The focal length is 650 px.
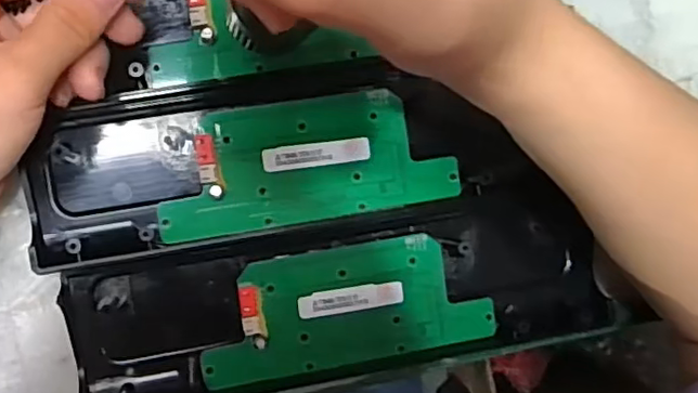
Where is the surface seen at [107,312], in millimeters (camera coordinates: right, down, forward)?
(-109, 52, 279)

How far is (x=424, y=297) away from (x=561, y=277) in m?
0.074

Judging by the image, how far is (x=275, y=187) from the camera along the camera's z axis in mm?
292

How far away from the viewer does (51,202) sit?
0.272 metres

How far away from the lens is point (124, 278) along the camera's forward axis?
28.1 cm

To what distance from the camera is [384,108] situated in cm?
30.2

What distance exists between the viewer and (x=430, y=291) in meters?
0.305

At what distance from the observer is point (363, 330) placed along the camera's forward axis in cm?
29.8

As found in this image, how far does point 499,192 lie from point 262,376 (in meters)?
0.140

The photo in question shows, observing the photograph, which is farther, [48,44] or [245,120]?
[245,120]

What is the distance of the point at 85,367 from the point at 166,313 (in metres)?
0.043

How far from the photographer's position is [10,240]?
0.271m

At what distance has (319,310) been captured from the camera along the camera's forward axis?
11.55 inches

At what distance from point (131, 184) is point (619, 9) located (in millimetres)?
251

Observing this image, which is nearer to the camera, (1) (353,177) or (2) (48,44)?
(2) (48,44)

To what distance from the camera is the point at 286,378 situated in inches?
11.46

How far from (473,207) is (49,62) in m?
0.197

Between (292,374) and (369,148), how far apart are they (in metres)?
0.109

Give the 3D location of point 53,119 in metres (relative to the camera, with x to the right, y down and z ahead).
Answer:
(-0.130, -0.034, 0.274)

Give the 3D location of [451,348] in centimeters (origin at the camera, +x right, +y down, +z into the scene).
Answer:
(4.8, 7.3, 31.4)
